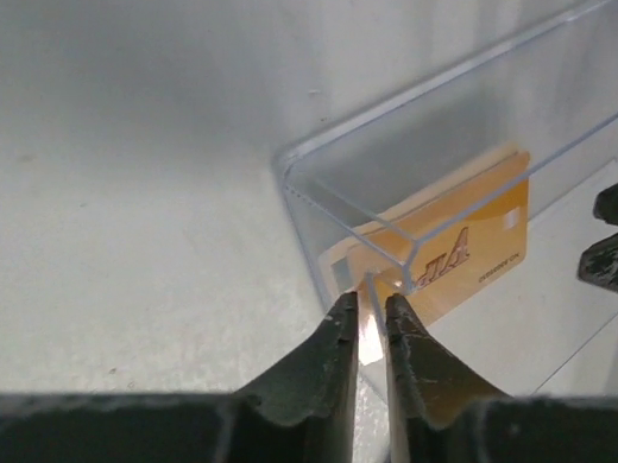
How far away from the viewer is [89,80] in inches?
4.86

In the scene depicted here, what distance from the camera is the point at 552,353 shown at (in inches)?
12.19

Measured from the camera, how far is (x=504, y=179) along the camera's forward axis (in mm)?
211

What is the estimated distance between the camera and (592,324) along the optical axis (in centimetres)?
32.6

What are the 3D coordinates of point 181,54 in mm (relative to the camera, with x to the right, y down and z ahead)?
(-31, -43, 131)

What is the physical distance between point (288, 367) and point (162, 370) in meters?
0.09

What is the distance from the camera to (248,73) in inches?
5.54

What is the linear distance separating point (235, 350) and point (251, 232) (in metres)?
0.04

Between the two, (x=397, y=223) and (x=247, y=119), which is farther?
(x=397, y=223)

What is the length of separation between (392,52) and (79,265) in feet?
0.36

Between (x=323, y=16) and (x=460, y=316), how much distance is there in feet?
0.51

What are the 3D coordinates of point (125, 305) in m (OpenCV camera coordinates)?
(-0.050, 0.021, 0.150)

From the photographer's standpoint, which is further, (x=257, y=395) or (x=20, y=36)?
(x=20, y=36)

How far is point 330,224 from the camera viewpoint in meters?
0.18

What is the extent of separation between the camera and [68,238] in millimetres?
135

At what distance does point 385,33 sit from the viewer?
157 millimetres

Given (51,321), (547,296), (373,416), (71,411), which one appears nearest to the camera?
(71,411)

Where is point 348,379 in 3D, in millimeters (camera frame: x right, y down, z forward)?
(7, 26, 91)

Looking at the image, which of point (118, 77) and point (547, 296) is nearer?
point (118, 77)

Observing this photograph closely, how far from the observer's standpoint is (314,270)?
0.590ft

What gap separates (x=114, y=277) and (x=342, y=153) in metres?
0.08

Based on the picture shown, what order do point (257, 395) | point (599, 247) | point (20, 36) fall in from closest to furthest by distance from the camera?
1. point (257, 395)
2. point (20, 36)
3. point (599, 247)

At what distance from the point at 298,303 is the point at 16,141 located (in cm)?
9.7
